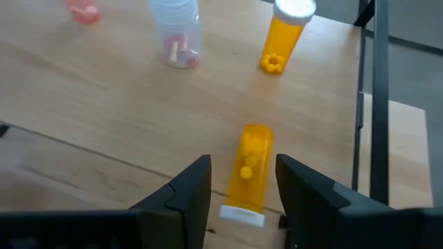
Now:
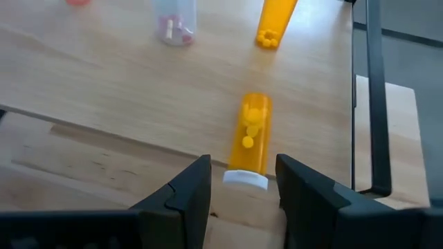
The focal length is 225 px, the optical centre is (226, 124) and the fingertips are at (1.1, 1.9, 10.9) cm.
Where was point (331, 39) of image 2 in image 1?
[338, 65]
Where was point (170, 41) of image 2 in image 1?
[174, 64]
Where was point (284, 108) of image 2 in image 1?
[285, 137]
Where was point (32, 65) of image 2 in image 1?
[36, 83]
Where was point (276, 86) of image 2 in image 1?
[278, 115]
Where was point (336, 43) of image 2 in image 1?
[343, 69]
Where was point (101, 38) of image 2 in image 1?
[106, 57]
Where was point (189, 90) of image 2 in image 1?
[190, 115]
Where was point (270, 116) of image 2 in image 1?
[270, 147]
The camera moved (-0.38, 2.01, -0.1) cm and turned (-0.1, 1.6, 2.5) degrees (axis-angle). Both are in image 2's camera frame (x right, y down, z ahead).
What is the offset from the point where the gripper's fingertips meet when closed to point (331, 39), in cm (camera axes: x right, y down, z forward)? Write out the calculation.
Same point in image 1: (338, 65)
Lens distortion: small
With the camera's turn undone = (338, 65) rotated by (0.1, -1.6, -2.5) degrees = (328, 61)
Disparity in y = 61 - 39 = 22 px
Pixels from centre = 61 - 124 = -63 px
Depth = (focal length · move down - pixels from centre · move ahead) / disparity = (225 · 2.01 - (-63) · (-0.1)) / 22 = (452.25 - 6.3) / 22 = 445.95 / 22 = 20.3 cm
Right of the camera = (x - centre x) · depth / focal length = (331 - 226) · 20.3 / 225 = 9.5 cm
Down from the camera = (y - centre y) · depth / focal length = (39 - 124) · 20.3 / 225 = -7.7 cm
From the fingertips = (right, down, depth) - fingertips = (9.5, -7.7, 20.3) - (1.1, 1.9, 10.9) = (8.4, -9.6, 9.4) cm
Between the fingers? no
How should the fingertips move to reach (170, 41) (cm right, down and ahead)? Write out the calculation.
Same point in image 1: (174, 64)
Lens distortion: small
With the camera's turn undone = (174, 64) rotated by (0.1, -1.6, -2.5) degrees = (165, 66)
Disparity in y = 66 - 41 = 25 px
Pixels from centre = 66 - 124 = -58 px
Depth = (focal length · move down - pixels from centre · move ahead) / disparity = (225 · 2.01 - (-58) · (-0.1)) / 25 = (452.25 - 5.8) / 25 = 446.45 / 25 = 17.9 cm
Right of the camera = (x - centre x) · depth / focal length = (170 - 226) · 17.9 / 225 = -4.5 cm
Down from the camera = (y - centre y) · depth / focal length = (41 - 124) · 17.9 / 225 = -6.6 cm
From the fingertips = (right, down, depth) - fingertips = (-4.5, -6.6, 17.9) - (1.1, 1.9, 10.9) = (-5.6, -8.5, 7.0) cm
Between the fingers? no
